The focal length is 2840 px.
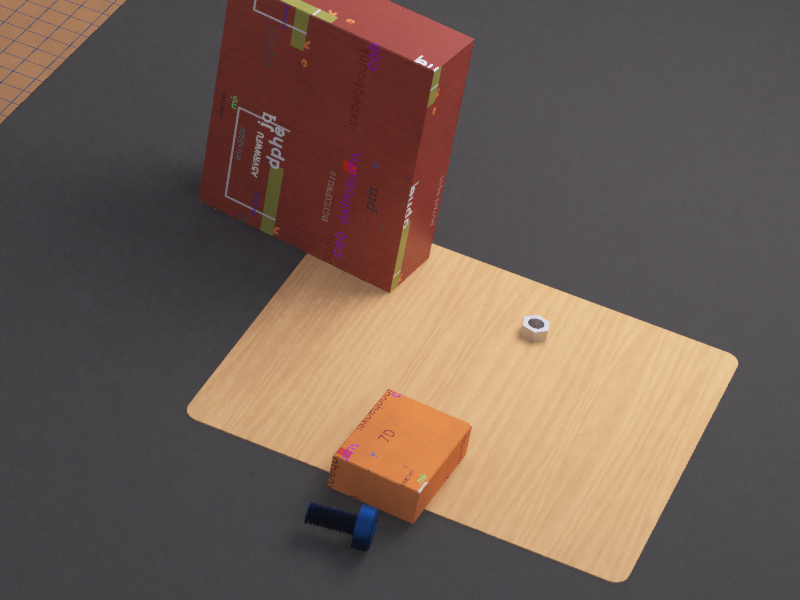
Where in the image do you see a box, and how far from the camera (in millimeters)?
[336, 129], 2065 millimeters

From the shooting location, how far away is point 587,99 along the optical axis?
2374mm

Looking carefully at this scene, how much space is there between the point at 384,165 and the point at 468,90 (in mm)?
315

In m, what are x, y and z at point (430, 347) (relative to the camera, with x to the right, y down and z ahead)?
(0.022, 0.035, 2.070)

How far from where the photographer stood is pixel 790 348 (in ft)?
7.027

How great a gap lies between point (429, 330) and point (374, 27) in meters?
0.228

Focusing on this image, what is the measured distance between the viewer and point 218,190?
7.061ft

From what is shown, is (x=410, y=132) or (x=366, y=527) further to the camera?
(x=410, y=132)

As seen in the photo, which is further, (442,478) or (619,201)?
(619,201)

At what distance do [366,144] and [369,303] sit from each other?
12.3cm

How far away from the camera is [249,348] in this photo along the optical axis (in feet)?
6.675

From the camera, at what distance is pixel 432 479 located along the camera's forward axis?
75.33 inches

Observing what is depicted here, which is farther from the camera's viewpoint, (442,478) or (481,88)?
(481,88)

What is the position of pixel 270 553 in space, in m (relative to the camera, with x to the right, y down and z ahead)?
(-0.085, 0.167, 1.868)

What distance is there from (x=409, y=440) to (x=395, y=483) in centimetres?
4.6

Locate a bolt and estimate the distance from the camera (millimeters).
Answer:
(346,522), 1875 millimeters

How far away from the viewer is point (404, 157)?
2045mm

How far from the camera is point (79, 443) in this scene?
1.924 m

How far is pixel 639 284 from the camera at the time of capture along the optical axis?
85.67 inches
